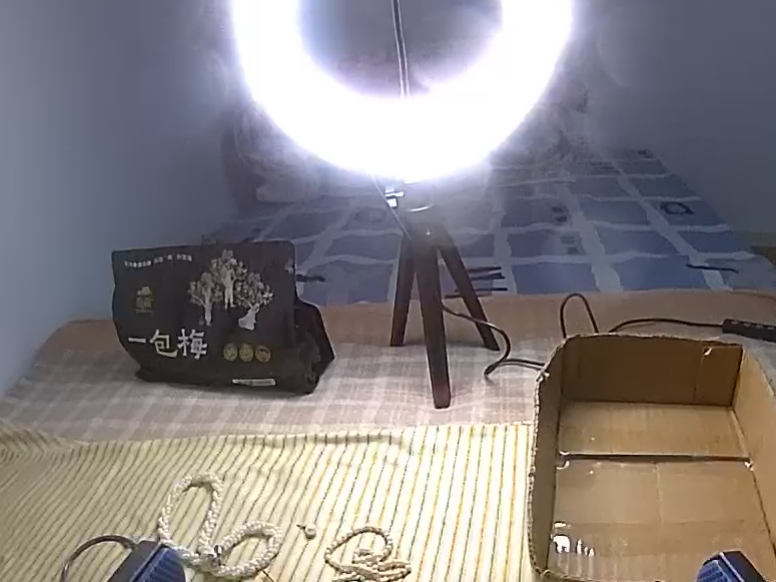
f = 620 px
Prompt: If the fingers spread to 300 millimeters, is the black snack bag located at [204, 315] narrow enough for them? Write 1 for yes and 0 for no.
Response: 1

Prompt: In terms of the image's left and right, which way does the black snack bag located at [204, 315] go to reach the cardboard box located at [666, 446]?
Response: Right

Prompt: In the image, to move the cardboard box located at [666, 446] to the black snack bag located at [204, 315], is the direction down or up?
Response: Up

